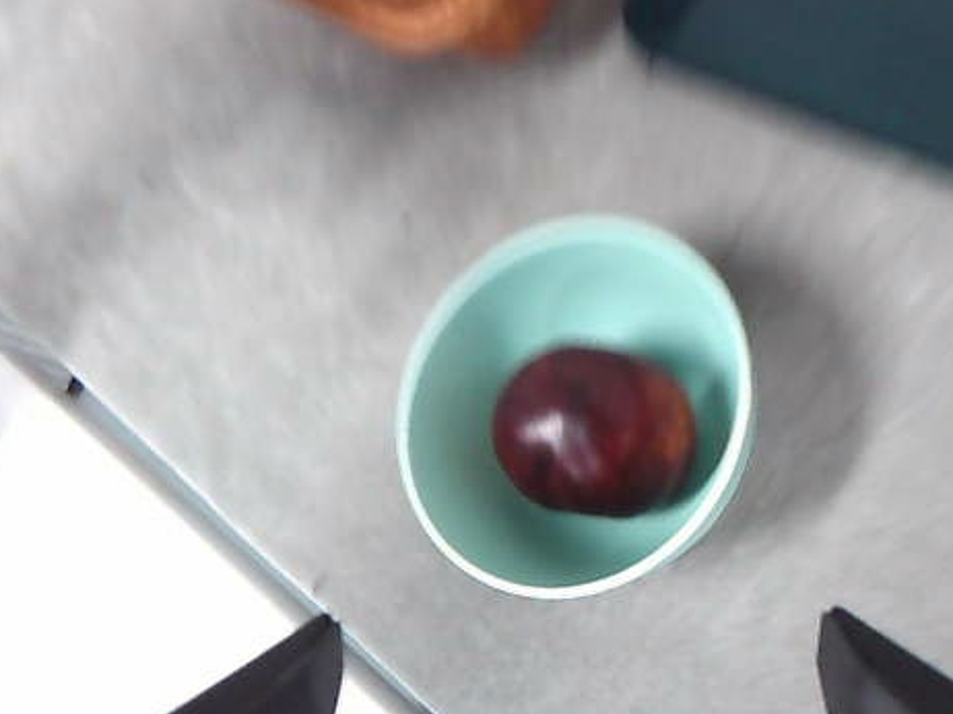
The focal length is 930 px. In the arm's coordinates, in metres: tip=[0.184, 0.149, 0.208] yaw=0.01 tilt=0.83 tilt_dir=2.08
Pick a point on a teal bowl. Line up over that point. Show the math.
Teal bowl: pixel (601, 281)
Spot straight below the gripper: (864, 700)
Offset right in the image ≈ -0.069 m
Offset up in the image ≈ 0.137 m
Image right, in the arm's axes = (cos(yaw), sin(yaw)) = (cos(0.01), sin(0.01)) = (1.000, 0.010)
Image up, in the arm's axes = (-sin(yaw), cos(yaw)) = (-0.010, 1.000)
Move = offset right · image right + offset up · image up = -0.069 · (1.000, 0.010) + 0.137 · (-0.010, 1.000) = (-0.070, 0.136) m
New position = tip + move = (0.184, 0.149) + (-0.070, 0.136) = (0.114, 0.285) m
Distance to move = √((-0.070)² + 0.136²) = 0.153 m
Lined up already (within 0.02 m)? 0.153 ≥ 0.02, so no
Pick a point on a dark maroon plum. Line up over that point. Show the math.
Dark maroon plum: pixel (593, 422)
Spot straight below the gripper: (864, 700)
Offset right in the image ≈ -0.058 m
Offset up in the image ≈ 0.076 m
Image right, in the arm's axes = (cos(yaw), sin(yaw)) = (cos(0.01), sin(0.01)) = (1.000, 0.010)
Image up, in the arm's axes = (-sin(yaw), cos(yaw)) = (-0.010, 1.000)
Move = offset right · image right + offset up · image up = -0.058 · (1.000, 0.010) + 0.076 · (-0.010, 1.000) = (-0.059, 0.075) m
New position = tip + move = (0.184, 0.149) + (-0.059, 0.075) = (0.125, 0.224) m
Distance to move = √((-0.059)² + 0.075²) = 0.095 m
Lined up already (within 0.02 m)? 0.095 ≥ 0.02, so no
